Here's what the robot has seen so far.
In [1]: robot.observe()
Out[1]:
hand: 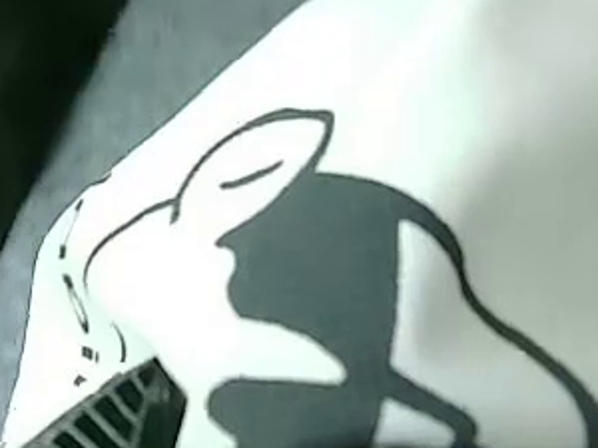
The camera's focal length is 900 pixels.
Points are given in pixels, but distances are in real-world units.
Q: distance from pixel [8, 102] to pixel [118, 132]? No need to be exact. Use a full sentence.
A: From pixel [8, 102] to pixel [118, 132] it is 2 inches.
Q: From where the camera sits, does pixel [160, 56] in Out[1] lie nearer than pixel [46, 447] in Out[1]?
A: no
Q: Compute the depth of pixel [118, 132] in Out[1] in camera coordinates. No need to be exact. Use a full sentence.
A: Seen from the camera, pixel [118, 132] in Out[1] lies at a depth of 17 inches.
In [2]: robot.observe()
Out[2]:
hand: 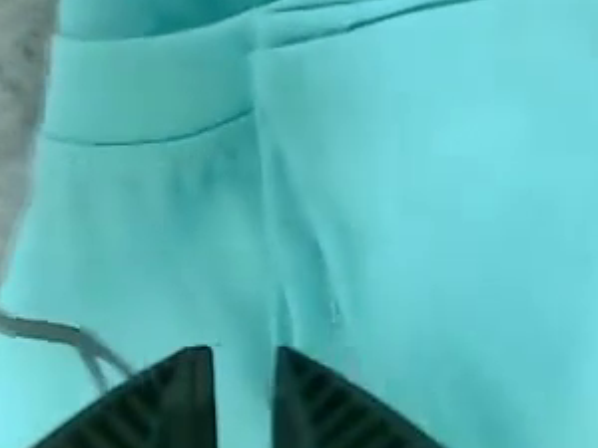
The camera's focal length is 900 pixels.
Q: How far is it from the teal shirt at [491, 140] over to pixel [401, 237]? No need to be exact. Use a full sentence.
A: The segment joining the teal shirt at [491, 140] and pixel [401, 237] has a length of 1 inch.
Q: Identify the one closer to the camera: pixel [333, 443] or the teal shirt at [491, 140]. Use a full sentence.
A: Measured from the camera, the closer of pixel [333, 443] and the teal shirt at [491, 140] is pixel [333, 443].
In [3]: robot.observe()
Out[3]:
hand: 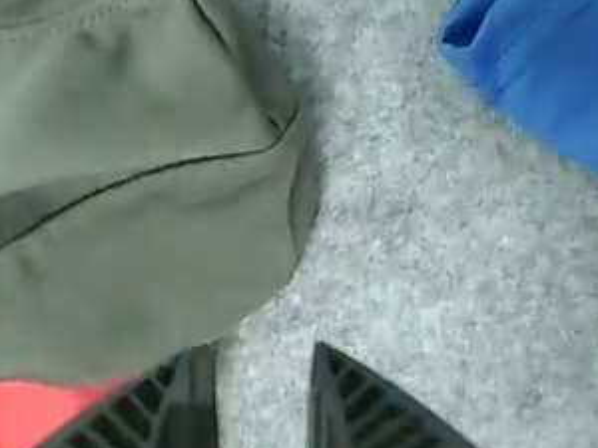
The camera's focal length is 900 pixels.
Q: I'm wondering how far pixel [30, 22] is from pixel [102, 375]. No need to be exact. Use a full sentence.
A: A string stretched from pixel [102, 375] to pixel [30, 22] would measure 3 inches.
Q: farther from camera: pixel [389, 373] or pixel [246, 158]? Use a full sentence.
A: Out of pixel [389, 373] and pixel [246, 158], the one further from the camera is pixel [389, 373].
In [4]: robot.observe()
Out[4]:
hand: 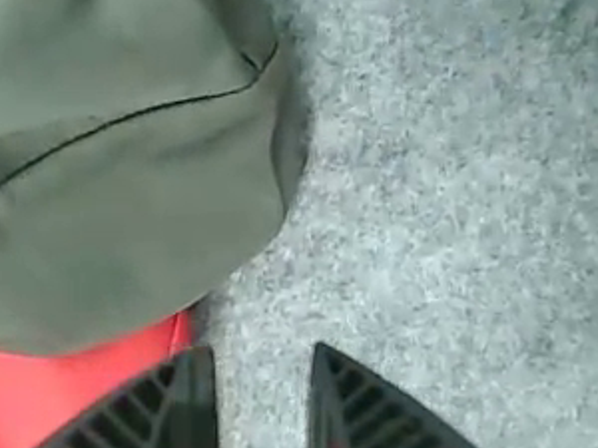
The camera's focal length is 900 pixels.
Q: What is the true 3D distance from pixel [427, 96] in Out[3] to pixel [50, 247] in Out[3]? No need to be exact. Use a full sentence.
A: The distance from pixel [427, 96] in Out[3] to pixel [50, 247] in Out[3] is 4 inches.
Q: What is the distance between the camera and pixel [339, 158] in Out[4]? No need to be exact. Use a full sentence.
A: In camera coordinates, pixel [339, 158] in Out[4] has a depth of 9 inches.
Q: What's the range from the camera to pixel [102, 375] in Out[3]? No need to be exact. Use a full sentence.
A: Pixel [102, 375] in Out[3] is at a depth of 8 inches.
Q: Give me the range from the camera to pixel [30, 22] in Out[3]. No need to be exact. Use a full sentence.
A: Looking through the camera, pixel [30, 22] in Out[3] is about 8 inches away.
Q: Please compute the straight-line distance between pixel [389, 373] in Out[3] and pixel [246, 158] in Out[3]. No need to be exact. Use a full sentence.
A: From pixel [389, 373] in Out[3] to pixel [246, 158] in Out[3] it is 3 inches.
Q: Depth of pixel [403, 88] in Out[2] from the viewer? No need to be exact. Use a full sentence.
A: The estimated depth of pixel [403, 88] in Out[2] from the camera is 6 inches.
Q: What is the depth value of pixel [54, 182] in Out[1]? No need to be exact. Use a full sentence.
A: Pixel [54, 182] in Out[1] has a depth from the camera of 17 inches.
